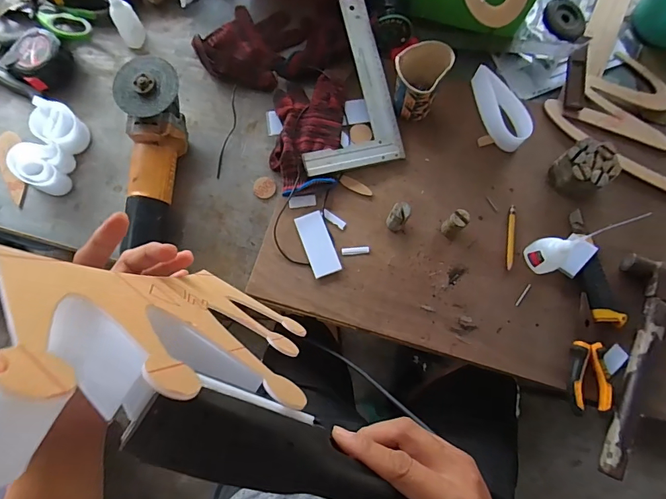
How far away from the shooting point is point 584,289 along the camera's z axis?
554 millimetres

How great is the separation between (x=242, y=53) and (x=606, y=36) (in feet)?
1.949

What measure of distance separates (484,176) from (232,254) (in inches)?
15.39

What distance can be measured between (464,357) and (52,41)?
75.1 centimetres

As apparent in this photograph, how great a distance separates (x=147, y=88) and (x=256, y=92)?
0.556 ft

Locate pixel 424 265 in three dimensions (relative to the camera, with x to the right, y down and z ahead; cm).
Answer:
(13.0, 2.3, 57.0)

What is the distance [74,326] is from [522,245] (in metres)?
0.541

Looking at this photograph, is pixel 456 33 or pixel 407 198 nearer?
pixel 407 198

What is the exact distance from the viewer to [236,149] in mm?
628

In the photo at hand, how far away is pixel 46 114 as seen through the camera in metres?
0.589

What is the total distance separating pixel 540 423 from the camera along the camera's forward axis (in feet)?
4.033

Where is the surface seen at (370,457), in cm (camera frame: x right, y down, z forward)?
(2.5, 13.9, 26.3)

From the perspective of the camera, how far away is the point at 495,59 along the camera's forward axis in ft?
2.231

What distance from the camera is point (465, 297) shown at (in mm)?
563

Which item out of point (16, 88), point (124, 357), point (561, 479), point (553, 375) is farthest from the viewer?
point (561, 479)

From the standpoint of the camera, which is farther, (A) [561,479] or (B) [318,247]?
(A) [561,479]

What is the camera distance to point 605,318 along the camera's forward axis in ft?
1.757

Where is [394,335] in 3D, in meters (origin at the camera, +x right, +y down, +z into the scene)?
(0.084, 0.118, 0.544)

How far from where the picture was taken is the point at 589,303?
549mm

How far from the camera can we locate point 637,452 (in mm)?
1209

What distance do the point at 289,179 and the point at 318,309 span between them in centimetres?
19.1

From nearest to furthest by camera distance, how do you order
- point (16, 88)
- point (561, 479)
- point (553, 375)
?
1. point (553, 375)
2. point (16, 88)
3. point (561, 479)

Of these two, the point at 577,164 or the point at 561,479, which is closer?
the point at 577,164
